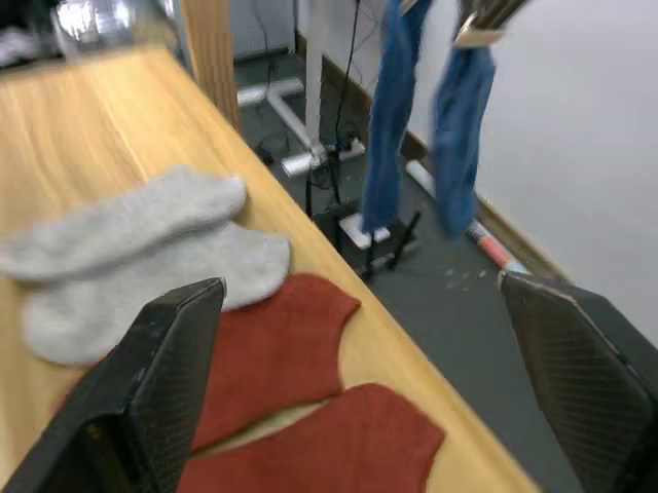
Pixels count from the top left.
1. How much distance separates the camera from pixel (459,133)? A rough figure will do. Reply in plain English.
It's 0.23 m away.
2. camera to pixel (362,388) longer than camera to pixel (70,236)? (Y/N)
N
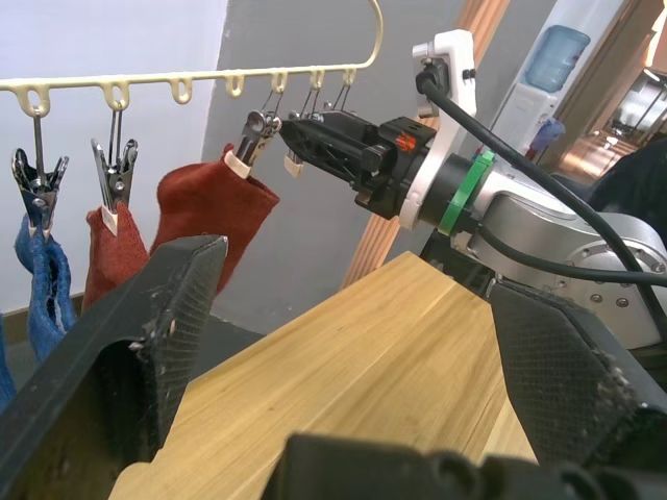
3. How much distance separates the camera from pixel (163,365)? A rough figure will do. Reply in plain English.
It's 0.06 m away.
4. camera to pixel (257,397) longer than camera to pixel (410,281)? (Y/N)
N
